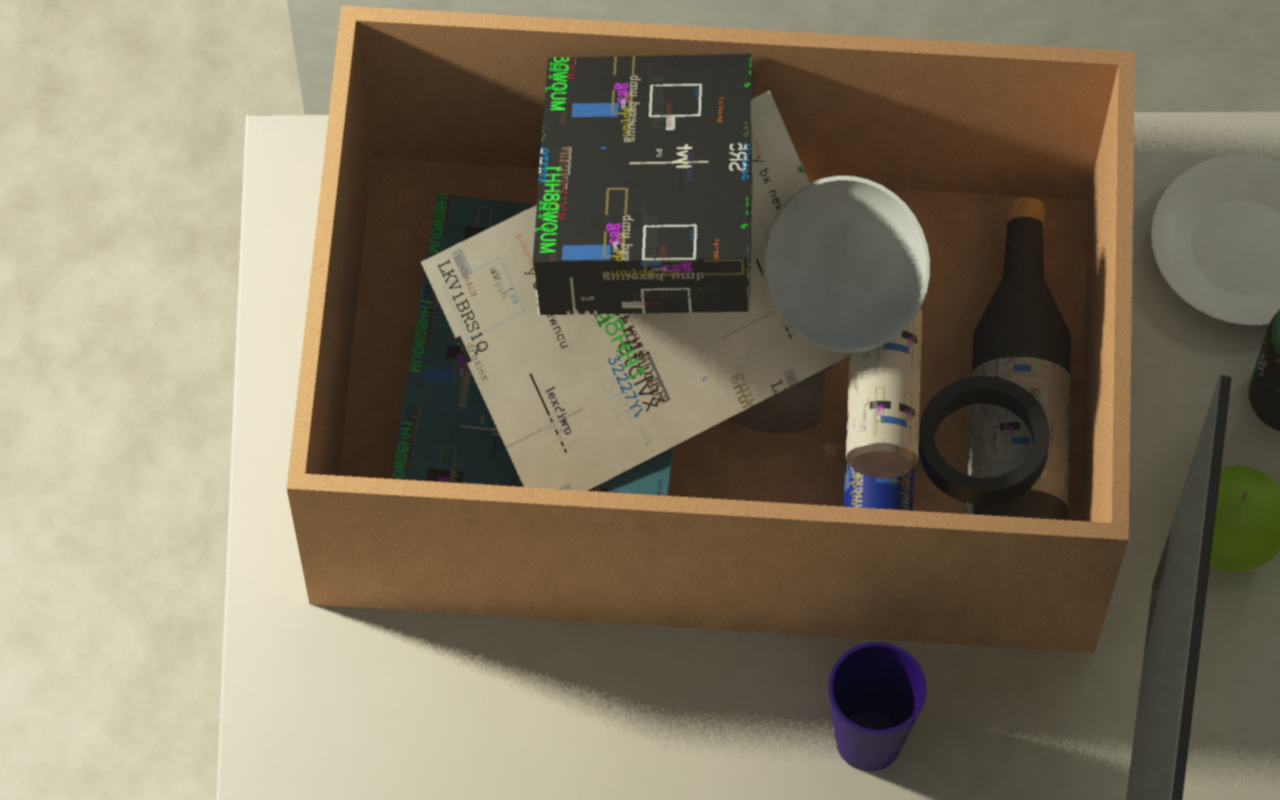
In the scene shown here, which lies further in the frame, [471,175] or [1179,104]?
[1179,104]

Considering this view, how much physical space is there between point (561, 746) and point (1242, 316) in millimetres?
640

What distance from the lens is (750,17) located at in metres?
3.684

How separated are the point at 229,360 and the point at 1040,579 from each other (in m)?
1.408

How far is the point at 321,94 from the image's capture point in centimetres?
381.3

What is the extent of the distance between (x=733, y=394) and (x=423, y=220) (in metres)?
0.332

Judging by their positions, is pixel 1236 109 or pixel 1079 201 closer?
pixel 1079 201

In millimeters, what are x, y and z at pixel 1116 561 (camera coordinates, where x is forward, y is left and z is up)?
(2785, -342, -116)

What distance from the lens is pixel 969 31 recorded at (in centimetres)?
370.9

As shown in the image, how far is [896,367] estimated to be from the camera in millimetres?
2877

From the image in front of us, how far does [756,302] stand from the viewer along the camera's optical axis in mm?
2922

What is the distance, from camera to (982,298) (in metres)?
3.072

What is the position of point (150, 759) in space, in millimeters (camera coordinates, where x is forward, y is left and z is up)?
(3837, 485, -356)

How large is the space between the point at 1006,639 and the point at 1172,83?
102.7cm

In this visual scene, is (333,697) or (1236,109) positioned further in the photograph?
(1236,109)

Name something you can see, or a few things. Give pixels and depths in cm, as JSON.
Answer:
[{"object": "box", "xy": [645, 185], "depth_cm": 283.8}]

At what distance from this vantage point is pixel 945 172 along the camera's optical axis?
3.083 meters

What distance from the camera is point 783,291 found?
114.40 inches
